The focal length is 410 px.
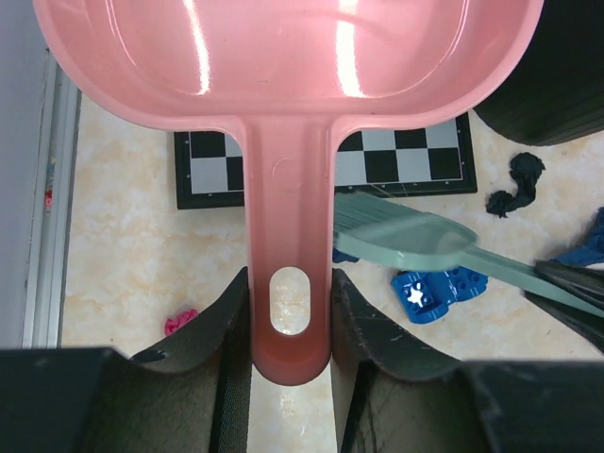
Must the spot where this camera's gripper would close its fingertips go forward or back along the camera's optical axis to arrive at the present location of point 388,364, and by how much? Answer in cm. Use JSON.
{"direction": "back", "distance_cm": 8.0}

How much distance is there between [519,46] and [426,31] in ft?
0.12

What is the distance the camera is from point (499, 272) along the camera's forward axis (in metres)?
0.22

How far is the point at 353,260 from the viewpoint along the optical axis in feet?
1.42

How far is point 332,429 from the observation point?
416 millimetres

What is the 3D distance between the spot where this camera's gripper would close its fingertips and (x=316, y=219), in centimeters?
3.4

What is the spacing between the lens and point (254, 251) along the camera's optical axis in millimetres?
125

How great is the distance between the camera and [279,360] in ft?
0.42

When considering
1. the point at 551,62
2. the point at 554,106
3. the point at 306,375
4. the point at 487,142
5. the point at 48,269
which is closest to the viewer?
the point at 306,375

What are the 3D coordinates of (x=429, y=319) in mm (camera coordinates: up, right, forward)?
(-94, 129, 415)

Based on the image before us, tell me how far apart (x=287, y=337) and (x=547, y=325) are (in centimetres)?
43.6

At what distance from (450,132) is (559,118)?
0.330 feet

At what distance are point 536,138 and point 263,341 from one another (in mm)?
446

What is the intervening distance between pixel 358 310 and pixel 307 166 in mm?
44

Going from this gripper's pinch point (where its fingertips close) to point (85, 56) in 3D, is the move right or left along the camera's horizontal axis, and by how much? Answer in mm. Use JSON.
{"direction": "left", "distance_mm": 60}

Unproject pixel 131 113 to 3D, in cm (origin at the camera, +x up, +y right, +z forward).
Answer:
(3.2, -4.8, 11.4)

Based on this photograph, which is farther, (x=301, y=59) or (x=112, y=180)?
(x=112, y=180)

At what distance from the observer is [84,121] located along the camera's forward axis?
0.42m

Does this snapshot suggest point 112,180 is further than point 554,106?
Yes

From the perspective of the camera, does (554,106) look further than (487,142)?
No

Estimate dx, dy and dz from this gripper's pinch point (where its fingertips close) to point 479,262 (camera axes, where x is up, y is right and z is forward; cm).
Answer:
(0.0, 10.0, 7.4)

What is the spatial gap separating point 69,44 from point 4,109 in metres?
0.36

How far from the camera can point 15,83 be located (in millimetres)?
402

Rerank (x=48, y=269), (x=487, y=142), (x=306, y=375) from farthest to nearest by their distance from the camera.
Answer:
(x=487, y=142), (x=48, y=269), (x=306, y=375)

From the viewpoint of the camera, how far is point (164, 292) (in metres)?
0.41

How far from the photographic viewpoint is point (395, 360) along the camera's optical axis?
0.07 meters

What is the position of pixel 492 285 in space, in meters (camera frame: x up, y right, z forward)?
(-0.065, 0.210, 0.454)
